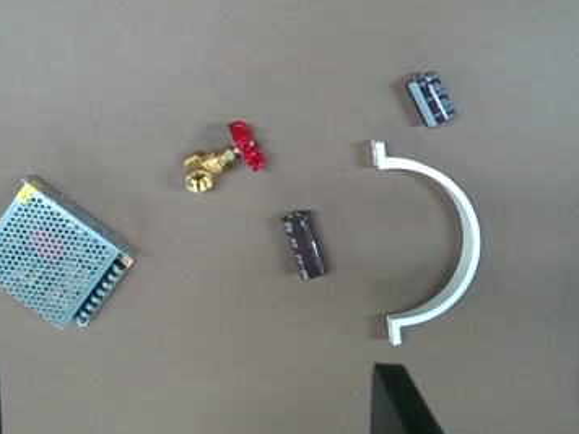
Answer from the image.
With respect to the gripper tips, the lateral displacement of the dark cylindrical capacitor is 83 millimetres to the right.
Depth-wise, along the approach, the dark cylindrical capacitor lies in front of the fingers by 437 millimetres.
